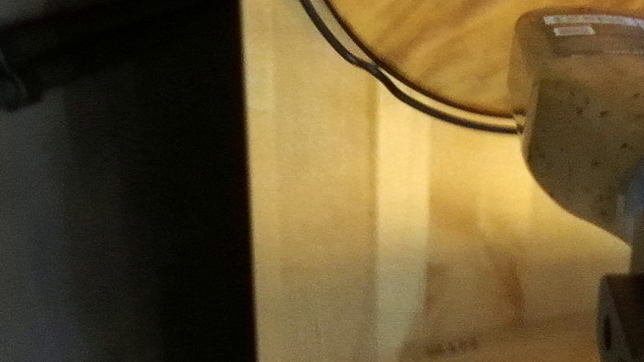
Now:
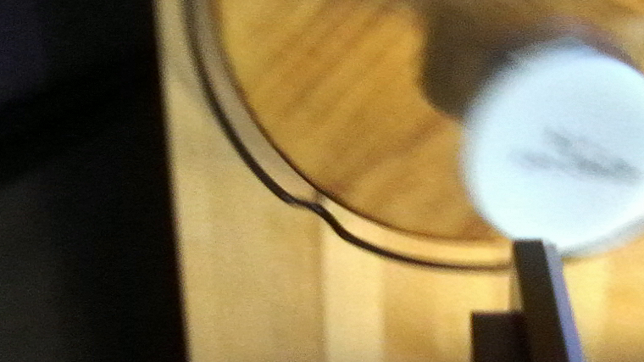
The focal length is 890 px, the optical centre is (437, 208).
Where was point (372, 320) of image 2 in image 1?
[420, 190]
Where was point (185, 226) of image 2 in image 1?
[250, 97]
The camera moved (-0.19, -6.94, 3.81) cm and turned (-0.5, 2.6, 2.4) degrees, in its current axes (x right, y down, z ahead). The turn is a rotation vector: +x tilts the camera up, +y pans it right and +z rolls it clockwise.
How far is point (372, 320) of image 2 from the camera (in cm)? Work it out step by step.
Same point in image 1: (420, 190)
Lens distortion: small
Without the rotation = (420, 190) rotated by (0.5, -2.6, -2.4) degrees = (379, 184)
Parallax in y = 184 − 320 = -136 px
Pixels from centre = 184 − 208 = -24 px
Depth = (focal length × move down − pixels from centre × move ahead) ÷ parallax = (890 × (-6.94) − (-24) × 3.81) ÷ (-136) = (-6176.6 − (-91.44)) ÷ (-136) = -6085.16 ÷ (-136) = 44.7 cm
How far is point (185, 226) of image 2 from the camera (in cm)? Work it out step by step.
Same point in image 1: (250, 97)
Lens distortion: small
Without the rotation = (250, 97) rotated by (0.5, -2.6, -2.4) degrees = (202, 97)
Parallax in y = 97 − 226 = -129 px
Pixels from centre = 97 − 208 = -111 px
Depth = (focal length × move down − pixels from centre × move ahead) ÷ parallax = (890 × (-6.94) − (-111) × 3.81) ÷ (-129) = (-6176.6 − (-422.91)) ÷ (-129) = -5753.69 ÷ (-129) = 44.6 cm
